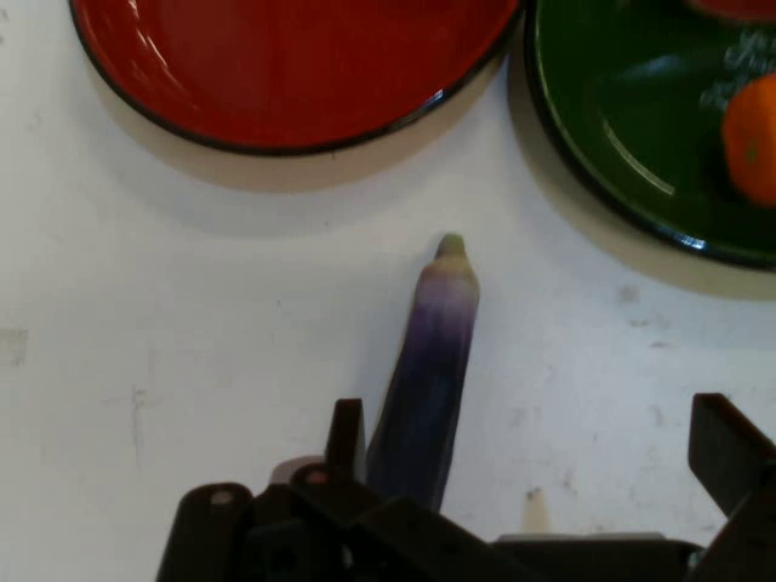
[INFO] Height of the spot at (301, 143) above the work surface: 3.8 cm
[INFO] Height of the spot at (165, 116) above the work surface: 3.6 cm
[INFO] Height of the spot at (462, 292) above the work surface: 2.3 cm
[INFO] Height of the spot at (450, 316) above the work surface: 2.6 cm
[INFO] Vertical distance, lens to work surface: 34.0 cm
